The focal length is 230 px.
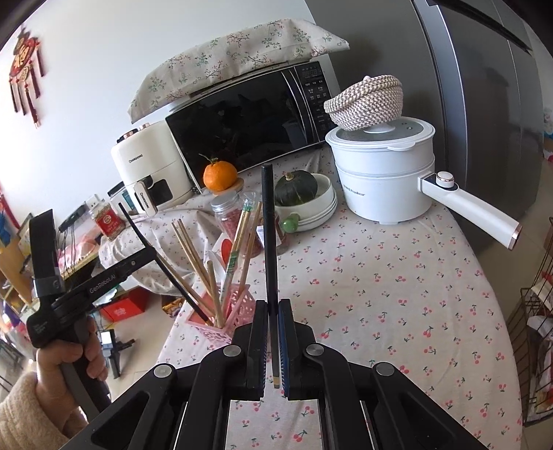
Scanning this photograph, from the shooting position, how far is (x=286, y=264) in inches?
17.35

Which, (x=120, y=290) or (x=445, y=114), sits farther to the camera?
(x=120, y=290)

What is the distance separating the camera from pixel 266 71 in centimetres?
49.9

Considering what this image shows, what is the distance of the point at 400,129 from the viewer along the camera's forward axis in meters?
0.370

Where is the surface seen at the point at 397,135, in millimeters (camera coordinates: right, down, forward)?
(219, -169, 350)

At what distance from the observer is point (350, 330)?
0.933 feet

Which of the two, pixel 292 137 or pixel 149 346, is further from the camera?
pixel 149 346

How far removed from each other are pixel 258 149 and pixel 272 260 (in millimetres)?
533

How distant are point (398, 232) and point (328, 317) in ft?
0.736

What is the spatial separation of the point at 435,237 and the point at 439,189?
10.2cm

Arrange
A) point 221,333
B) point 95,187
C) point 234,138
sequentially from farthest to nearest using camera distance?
point 95,187 → point 234,138 → point 221,333

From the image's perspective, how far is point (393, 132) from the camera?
36.4 cm

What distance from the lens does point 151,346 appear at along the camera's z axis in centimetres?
73.7

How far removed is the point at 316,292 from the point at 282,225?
149 millimetres

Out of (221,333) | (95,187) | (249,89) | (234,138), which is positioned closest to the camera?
(221,333)

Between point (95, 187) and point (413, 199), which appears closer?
point (413, 199)

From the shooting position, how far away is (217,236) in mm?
704

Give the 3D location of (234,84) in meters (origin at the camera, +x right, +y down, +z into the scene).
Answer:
(-0.106, -0.366, 0.496)

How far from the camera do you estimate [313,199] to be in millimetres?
453

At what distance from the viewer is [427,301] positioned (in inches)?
10.59

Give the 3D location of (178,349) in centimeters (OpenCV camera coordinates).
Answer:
(-18.3, 22.6, 34.2)

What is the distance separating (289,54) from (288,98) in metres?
0.128

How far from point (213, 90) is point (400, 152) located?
46.7 centimetres
